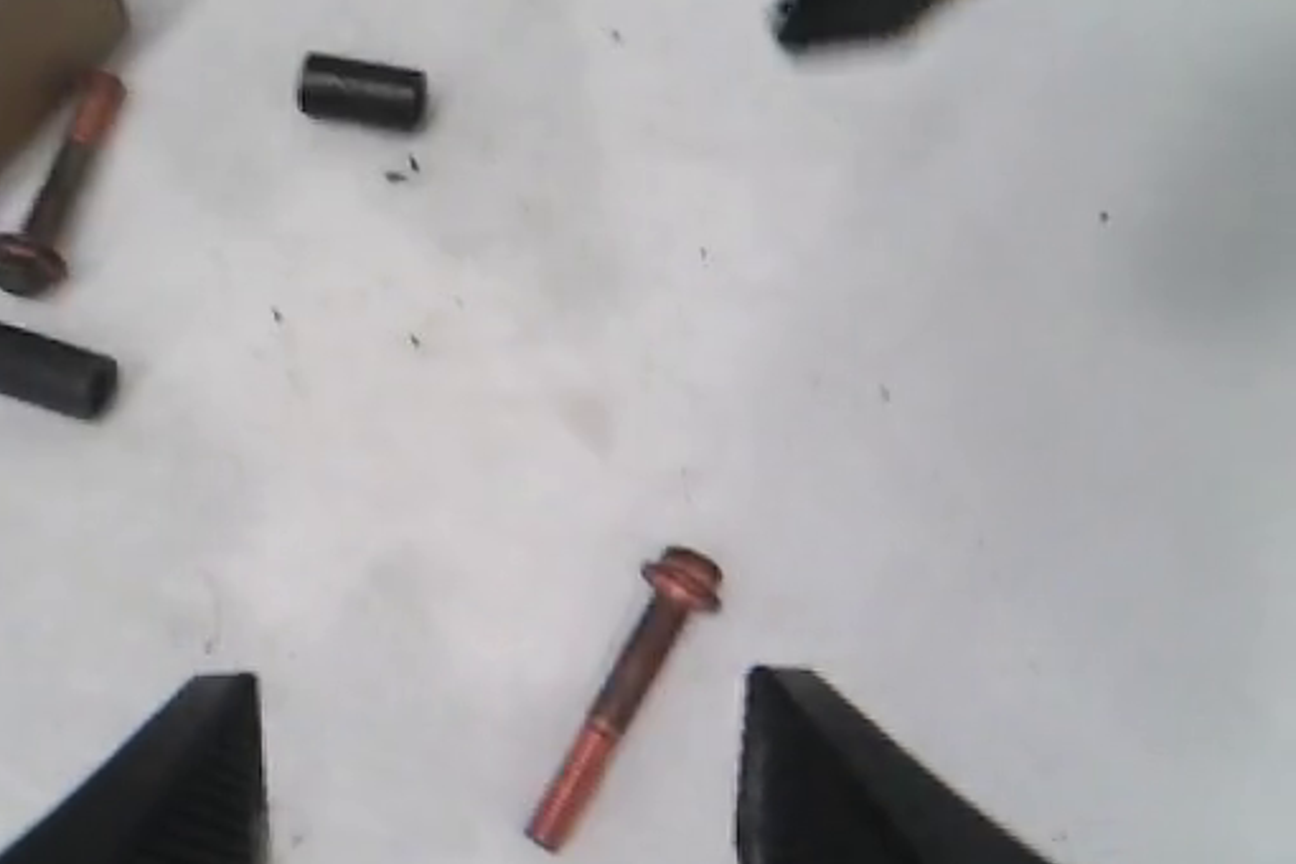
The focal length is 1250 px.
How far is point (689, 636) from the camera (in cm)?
29.2
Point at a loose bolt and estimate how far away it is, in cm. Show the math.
Position in the image: (626, 692)
Edges: (526, 825), (702, 555)
Size in the image = sqrt((702 - 526)^2 + (825 - 555)^2) = 322 px
Real size: about 7.2 cm
Distance = focal length * real size / size in the image = 1250 * 7.2 / 322 = 28.0 cm
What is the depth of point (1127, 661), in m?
0.289
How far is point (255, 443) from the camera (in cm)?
31.4
